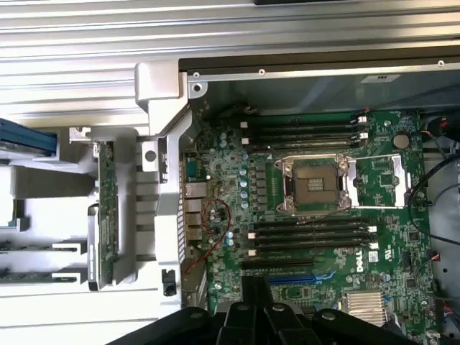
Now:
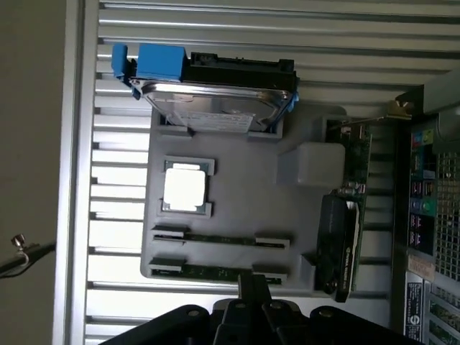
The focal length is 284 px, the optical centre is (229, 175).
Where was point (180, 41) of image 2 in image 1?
out of view
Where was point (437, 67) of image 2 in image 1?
hidden
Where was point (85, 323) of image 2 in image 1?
out of view
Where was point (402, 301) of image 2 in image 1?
hidden
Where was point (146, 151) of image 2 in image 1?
out of view
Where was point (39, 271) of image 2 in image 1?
out of view
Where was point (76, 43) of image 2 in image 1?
out of view
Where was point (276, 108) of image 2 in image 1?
out of view
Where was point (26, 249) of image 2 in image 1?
out of view
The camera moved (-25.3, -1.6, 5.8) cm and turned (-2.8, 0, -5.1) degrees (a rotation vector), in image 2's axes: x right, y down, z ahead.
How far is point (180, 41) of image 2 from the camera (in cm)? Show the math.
Match in image 1: out of view, so can't triangulate
Estimated depth ≈ 32.5 cm
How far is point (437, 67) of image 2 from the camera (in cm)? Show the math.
Match in image 1: hidden, so can't triangulate
Estimated depth ≈ 32.6 cm
